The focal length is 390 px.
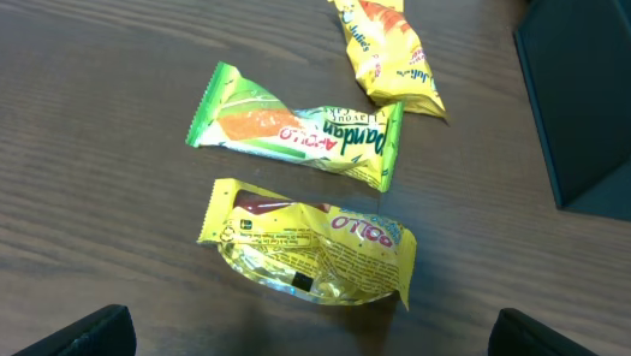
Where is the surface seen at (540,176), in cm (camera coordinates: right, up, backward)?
(14.7, 0.1, -25.6)

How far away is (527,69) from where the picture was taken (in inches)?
12.13

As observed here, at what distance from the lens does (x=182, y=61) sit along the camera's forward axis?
278 millimetres

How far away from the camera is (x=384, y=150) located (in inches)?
8.88

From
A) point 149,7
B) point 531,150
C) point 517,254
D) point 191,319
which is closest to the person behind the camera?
point 191,319

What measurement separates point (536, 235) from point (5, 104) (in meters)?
0.335

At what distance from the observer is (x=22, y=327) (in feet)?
0.564

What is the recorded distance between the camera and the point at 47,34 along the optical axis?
280mm

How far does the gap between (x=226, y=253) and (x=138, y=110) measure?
0.396 feet

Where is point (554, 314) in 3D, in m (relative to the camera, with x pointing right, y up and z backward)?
(0.127, -0.072, -0.204)

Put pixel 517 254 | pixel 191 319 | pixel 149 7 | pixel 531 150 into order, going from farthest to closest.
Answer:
pixel 149 7 > pixel 531 150 > pixel 517 254 > pixel 191 319

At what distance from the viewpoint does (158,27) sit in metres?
0.296

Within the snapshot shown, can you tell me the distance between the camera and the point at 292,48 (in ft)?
0.979

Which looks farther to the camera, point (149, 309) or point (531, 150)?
point (531, 150)

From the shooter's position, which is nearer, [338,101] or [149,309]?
[149,309]

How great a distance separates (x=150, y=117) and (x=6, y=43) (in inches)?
4.98

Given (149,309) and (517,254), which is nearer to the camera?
(149,309)

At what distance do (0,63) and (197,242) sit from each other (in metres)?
0.195

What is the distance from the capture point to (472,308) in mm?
201

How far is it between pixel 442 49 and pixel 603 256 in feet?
0.615

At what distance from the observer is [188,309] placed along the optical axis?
0.607ft

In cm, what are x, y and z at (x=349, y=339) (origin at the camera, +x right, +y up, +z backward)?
(1.6, -7.8, -18.6)

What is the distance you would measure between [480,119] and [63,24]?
31.2cm
